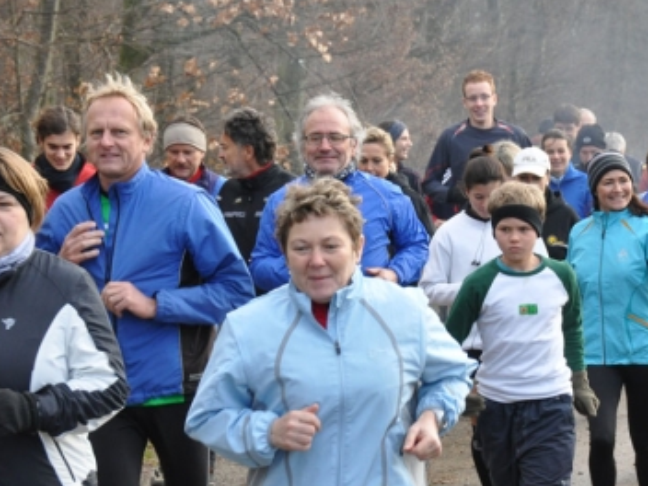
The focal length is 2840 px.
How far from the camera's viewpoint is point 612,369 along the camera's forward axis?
14115 millimetres

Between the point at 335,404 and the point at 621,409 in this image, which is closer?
the point at 335,404

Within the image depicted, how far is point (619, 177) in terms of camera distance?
1424cm

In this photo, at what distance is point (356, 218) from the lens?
8322 mm

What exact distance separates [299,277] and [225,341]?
0.93 ft

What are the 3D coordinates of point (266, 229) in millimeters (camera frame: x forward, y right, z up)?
(13315, -272, 65)

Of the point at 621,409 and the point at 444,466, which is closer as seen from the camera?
the point at 444,466

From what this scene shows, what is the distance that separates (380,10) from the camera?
43.5 metres

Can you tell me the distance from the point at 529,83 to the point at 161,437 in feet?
180

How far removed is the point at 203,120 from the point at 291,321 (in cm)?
2675

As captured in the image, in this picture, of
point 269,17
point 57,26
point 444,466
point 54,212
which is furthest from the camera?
point 269,17

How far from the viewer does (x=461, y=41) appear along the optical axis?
55556 millimetres

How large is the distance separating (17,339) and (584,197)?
13.0 m

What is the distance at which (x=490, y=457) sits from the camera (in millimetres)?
12366

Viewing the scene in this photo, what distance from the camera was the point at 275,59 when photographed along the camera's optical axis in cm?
3851

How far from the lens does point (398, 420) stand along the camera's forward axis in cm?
805

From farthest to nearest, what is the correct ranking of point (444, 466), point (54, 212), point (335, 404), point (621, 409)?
point (621, 409), point (444, 466), point (54, 212), point (335, 404)

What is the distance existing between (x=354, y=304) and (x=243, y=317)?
33 cm

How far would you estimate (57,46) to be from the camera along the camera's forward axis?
28.1 m

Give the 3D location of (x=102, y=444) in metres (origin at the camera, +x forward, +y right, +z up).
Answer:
(10.36, -0.81, -0.73)

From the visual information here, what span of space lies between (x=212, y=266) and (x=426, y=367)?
8.67 ft

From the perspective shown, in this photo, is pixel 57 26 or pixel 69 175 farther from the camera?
pixel 57 26

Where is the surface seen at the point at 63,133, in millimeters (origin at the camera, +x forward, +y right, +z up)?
(14871, -1359, 572)
